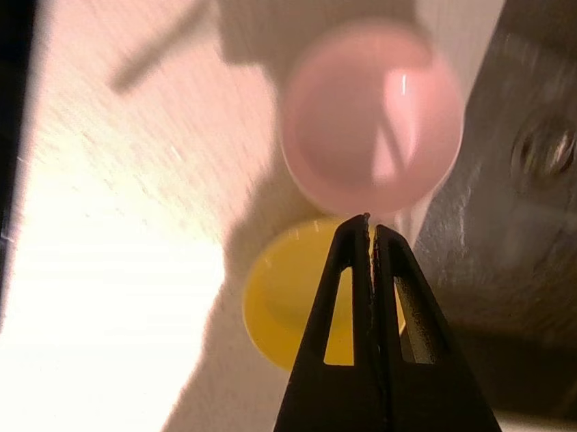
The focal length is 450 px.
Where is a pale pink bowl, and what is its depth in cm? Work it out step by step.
Position in the image: (372, 120)
Endpoints: (281, 118), (462, 118)
Size in pixels = 462 - 281 = 181 px
Physical size ~ 14.0 cm
Depth = focal length * physical size / size in pixels = 450 * 14.0 / 181 = 34.8 cm
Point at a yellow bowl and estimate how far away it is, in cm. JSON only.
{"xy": [290, 263], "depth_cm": 34.1}
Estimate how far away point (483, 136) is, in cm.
59.5
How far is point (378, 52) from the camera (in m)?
0.321
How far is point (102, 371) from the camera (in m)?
0.368
